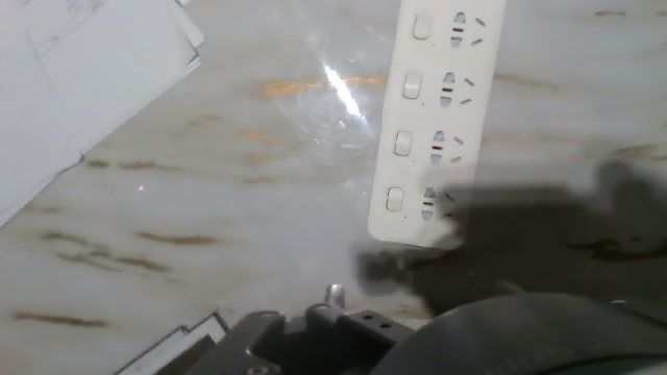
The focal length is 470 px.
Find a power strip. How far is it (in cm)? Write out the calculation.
Location: (448, 30)
Edges: (384, 109), (482, 127)
Size in pixels = √((482 − 384)² + (127 − 109)²) = 100 px
Real size ≈ 7.2 cm
Depth = focal length × real size ÷ size in pixels = 470 × 7.2 ÷ 100 = 33.8 cm
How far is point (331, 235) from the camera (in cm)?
38.6
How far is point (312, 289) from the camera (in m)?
0.391
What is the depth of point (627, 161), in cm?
36.0
